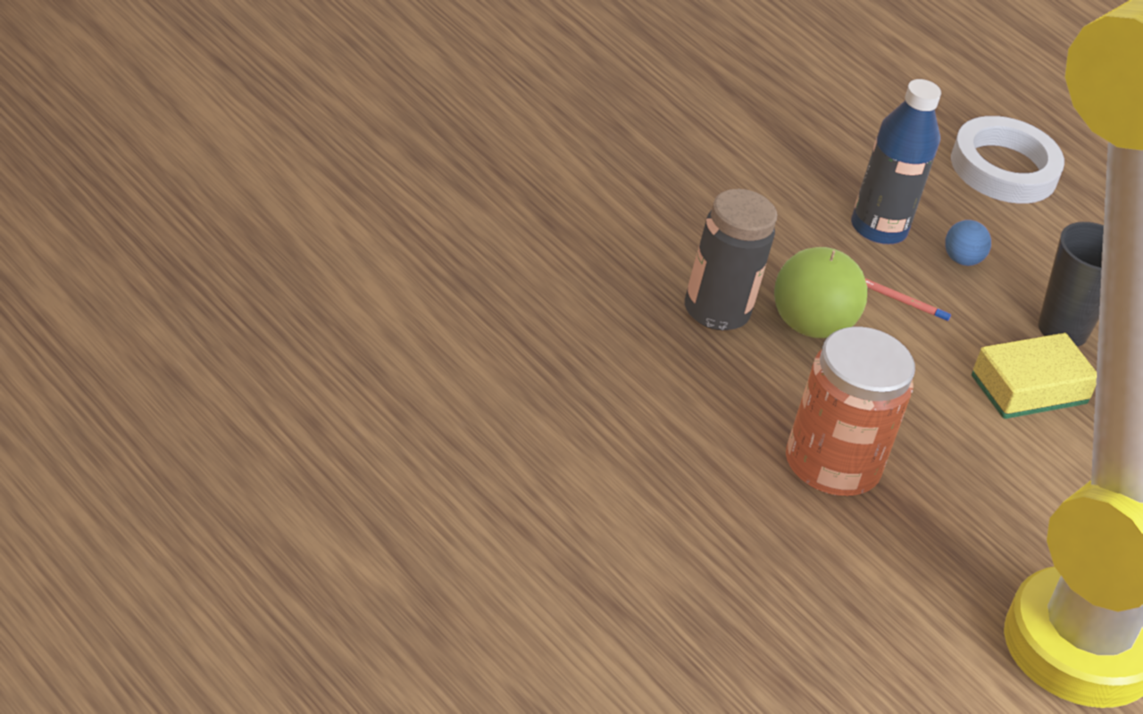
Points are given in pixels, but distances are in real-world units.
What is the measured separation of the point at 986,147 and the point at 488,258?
56.9 centimetres

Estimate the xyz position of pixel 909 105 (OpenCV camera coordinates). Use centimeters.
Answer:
(30.7, -22.8, 226.1)

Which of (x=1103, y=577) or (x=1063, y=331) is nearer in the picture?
(x=1103, y=577)

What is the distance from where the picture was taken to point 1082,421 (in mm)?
2201

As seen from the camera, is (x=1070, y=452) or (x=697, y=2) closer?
(x=1070, y=452)

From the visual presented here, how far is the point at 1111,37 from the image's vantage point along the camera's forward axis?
1670 millimetres

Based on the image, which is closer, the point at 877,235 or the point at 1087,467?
the point at 1087,467

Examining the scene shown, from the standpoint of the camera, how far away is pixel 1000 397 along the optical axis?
2.182 meters

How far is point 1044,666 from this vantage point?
1936mm

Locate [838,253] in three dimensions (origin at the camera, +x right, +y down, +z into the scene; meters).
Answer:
(0.236, -0.092, 2.199)

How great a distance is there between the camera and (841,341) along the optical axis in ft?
6.656

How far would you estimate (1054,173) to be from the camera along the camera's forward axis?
243.4 cm

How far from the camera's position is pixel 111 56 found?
92.40 inches

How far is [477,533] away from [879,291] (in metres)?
0.514

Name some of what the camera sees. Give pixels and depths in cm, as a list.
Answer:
- sponge [1034,376]: 218.1 cm
- ball [968,243]: 230.9 cm

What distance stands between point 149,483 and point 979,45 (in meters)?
1.105

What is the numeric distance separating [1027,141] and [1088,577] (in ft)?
2.342

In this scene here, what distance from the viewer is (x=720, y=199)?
2148 mm
